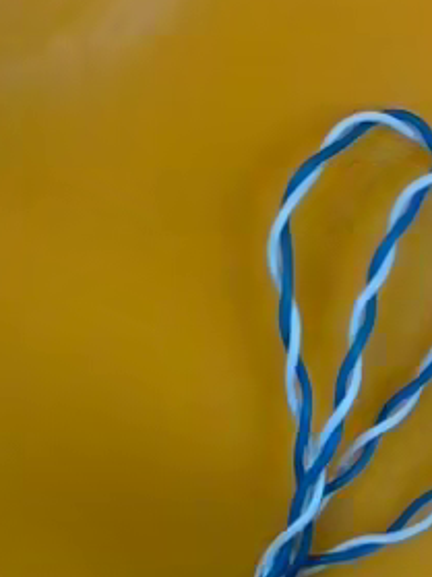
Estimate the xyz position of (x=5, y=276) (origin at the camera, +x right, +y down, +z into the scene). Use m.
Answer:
(-0.025, -0.001, 0.099)

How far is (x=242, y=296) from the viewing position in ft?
0.321

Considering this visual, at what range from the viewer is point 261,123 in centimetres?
9.4

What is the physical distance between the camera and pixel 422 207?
3.75 inches

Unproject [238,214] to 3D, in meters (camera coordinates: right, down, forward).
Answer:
(0.003, -0.009, 0.096)

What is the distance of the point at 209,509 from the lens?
10.3 cm

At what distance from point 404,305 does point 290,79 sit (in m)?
0.030

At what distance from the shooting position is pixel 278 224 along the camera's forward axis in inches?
3.79

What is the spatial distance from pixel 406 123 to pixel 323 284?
0.83 inches

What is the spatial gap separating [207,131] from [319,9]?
0.73 inches

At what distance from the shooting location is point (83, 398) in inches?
3.97

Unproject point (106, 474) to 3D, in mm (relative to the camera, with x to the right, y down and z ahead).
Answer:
(-14, 23, 103)

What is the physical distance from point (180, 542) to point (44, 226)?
4.3cm

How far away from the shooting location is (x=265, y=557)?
0.340 ft

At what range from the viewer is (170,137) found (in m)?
0.095

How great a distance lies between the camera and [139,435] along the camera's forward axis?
101mm

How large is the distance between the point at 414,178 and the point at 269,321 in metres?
0.024
